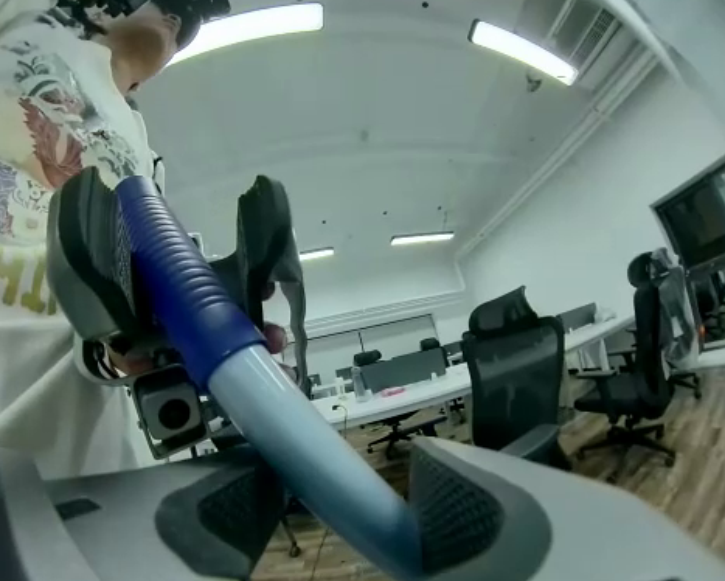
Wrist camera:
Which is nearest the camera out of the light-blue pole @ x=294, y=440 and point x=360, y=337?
The light-blue pole @ x=294, y=440 is closer to the camera.
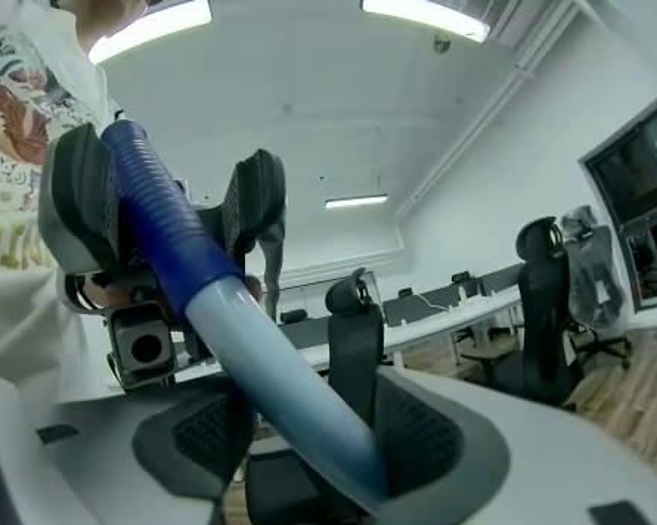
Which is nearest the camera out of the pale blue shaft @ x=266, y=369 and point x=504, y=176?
The pale blue shaft @ x=266, y=369 is closer to the camera.
